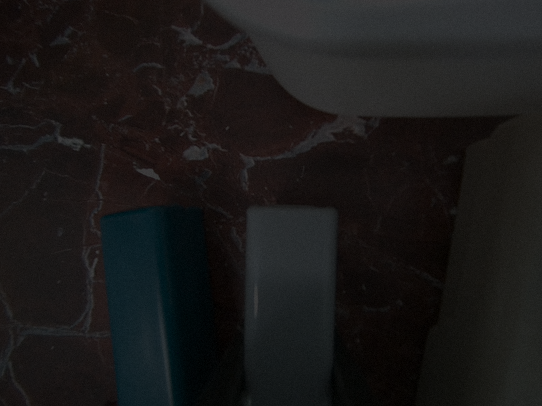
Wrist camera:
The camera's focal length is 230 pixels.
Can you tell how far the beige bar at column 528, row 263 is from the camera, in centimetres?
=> 5.2 cm
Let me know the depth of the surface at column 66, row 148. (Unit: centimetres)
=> 13.4 cm
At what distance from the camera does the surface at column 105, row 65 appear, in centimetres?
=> 12.9 cm
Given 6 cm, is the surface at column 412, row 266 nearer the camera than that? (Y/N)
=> N
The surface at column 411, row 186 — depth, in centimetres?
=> 9.0 cm
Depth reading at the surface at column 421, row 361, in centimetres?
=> 8.8 cm
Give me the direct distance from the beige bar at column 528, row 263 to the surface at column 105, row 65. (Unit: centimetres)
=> 19.0 cm
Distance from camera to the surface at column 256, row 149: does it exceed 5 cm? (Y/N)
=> Y
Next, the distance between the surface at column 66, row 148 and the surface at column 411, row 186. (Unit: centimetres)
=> 17.8 cm
